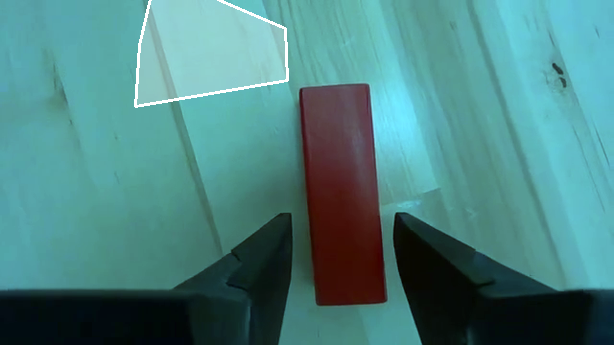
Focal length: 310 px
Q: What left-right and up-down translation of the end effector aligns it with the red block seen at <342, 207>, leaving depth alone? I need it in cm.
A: right: 0.0 cm, up: 0.9 cm
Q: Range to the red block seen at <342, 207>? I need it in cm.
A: approx. 10.4 cm
